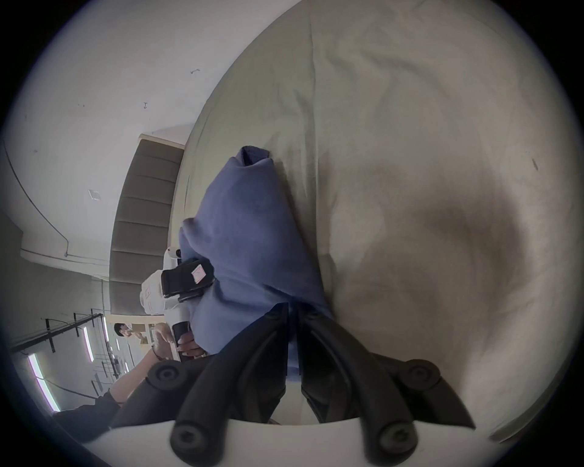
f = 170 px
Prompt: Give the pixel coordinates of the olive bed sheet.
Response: (426, 164)

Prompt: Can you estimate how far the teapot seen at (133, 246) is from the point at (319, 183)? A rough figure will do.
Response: Not in the image.

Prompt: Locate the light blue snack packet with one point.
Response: No light blue snack packet in this image.

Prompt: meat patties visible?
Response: No.

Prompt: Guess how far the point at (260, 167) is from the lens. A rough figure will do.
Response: About 5 inches.

